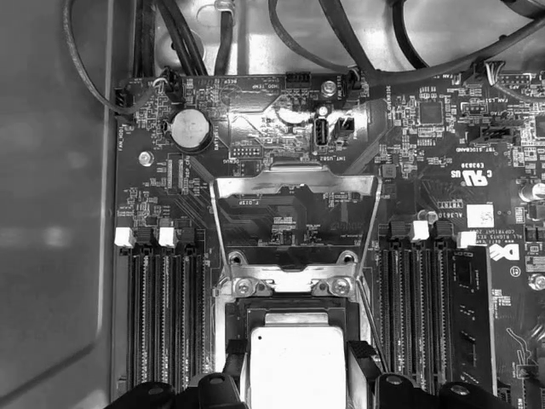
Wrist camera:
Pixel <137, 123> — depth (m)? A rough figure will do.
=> ~0.18 metres
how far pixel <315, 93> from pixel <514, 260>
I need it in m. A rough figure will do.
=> ~0.13 metres
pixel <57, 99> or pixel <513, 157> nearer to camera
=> pixel <57, 99>
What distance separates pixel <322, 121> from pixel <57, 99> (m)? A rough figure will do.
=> ~0.11 metres
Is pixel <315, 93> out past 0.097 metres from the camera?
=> yep
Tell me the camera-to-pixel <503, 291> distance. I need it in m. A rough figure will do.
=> ~0.16 metres
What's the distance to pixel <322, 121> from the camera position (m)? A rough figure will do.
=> ~0.16 metres
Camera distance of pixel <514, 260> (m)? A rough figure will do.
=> ~0.17 metres
